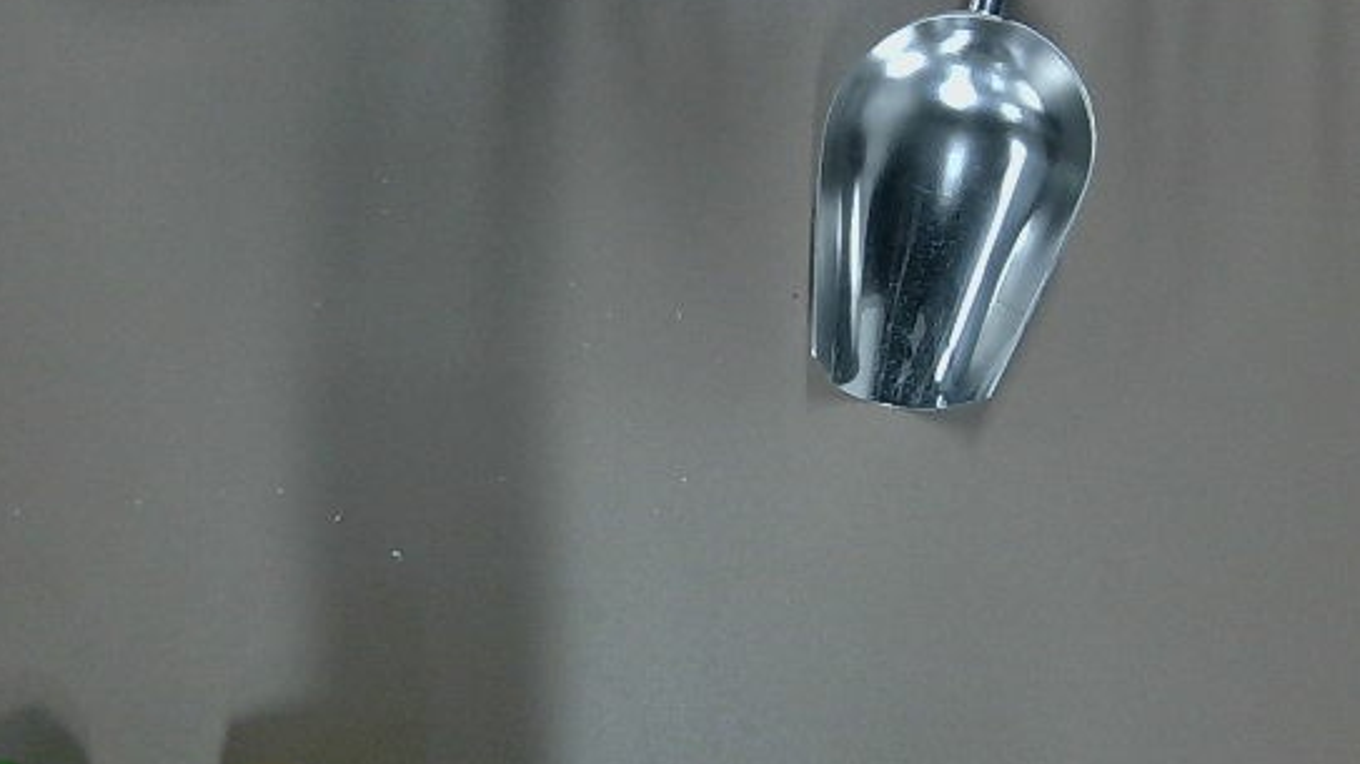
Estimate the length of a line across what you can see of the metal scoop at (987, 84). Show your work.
Physical span ≈ 8.1 cm
Edge pixels: (882, 42), (1094, 127)
Span in pixels = √((1094 − 882)² + (127 − 42)²) = 228 px
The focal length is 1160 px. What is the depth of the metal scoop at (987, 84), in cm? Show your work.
Depth = focal length × physical span / span in pixels = 1160 × 8.1 / 228 = 41.2 cm
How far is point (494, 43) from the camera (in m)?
0.452
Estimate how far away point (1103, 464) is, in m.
0.451
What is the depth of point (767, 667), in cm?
44.7
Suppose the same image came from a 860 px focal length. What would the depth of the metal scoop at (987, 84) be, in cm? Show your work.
Depth = focal length × physical span / span in pixels = 860 × 8.1 / 228 = 30.6 cm
